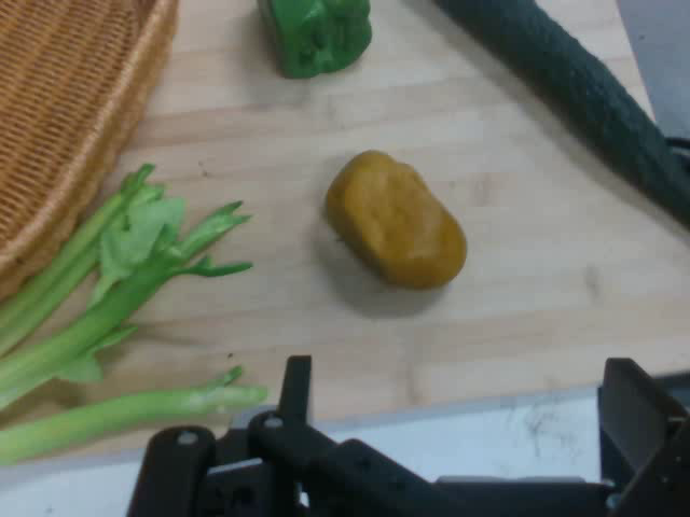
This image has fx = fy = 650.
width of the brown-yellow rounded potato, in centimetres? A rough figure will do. ~6 cm
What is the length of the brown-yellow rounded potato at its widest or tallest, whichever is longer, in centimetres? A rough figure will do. ~9 cm
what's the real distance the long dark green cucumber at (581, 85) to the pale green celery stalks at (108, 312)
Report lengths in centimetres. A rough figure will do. ~32 cm
